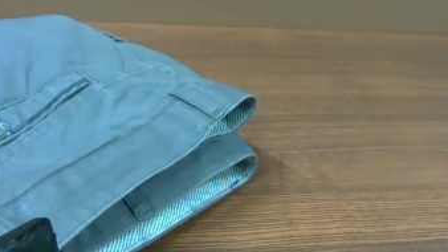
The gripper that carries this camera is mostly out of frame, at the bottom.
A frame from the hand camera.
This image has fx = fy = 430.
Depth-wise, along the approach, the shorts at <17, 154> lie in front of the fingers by 15 cm.
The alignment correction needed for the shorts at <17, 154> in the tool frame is 16 cm to the left and 8 cm down.
